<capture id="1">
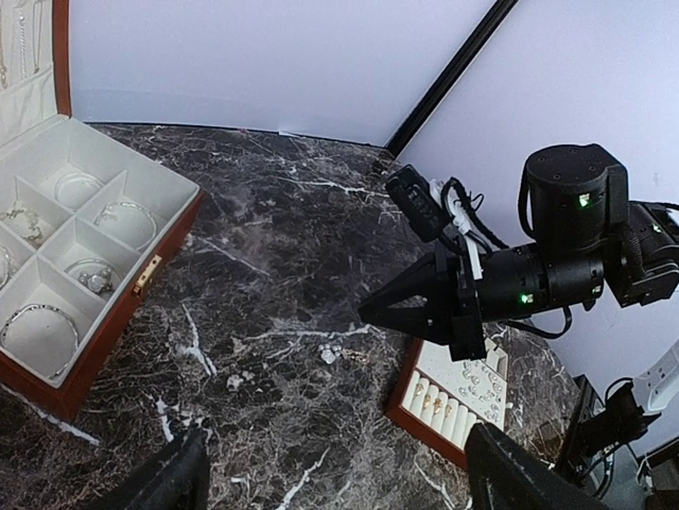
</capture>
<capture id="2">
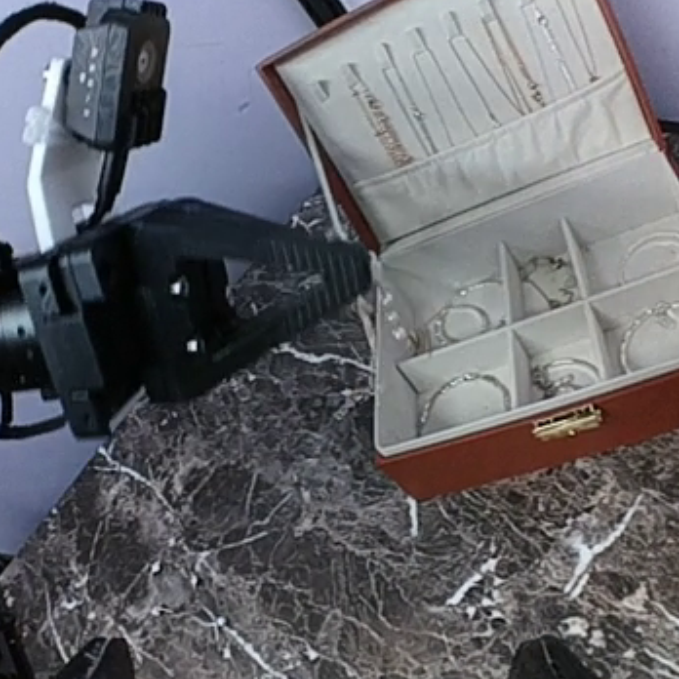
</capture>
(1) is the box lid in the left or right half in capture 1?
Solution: left
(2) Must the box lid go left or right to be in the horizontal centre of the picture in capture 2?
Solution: left
